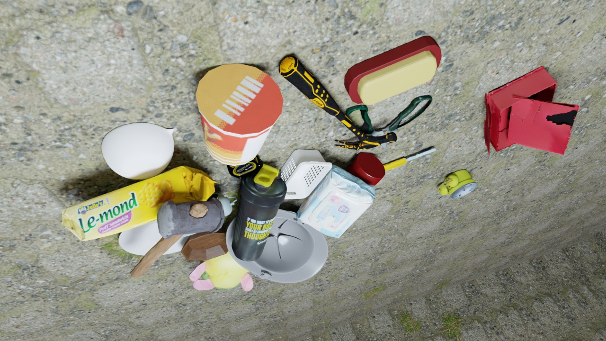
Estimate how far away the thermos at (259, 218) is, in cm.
91.9
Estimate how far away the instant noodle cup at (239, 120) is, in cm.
67.7
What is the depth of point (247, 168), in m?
0.826
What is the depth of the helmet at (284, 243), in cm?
109.0
